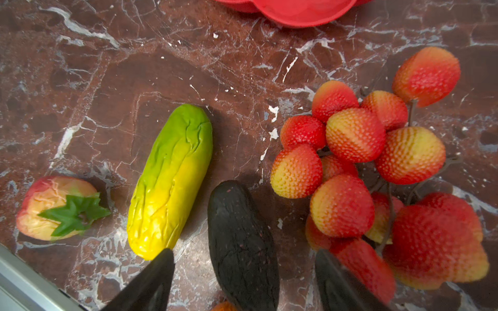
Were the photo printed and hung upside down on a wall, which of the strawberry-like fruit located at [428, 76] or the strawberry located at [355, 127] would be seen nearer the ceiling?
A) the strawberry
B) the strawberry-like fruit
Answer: A
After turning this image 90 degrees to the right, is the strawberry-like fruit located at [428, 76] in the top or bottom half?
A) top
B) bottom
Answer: B
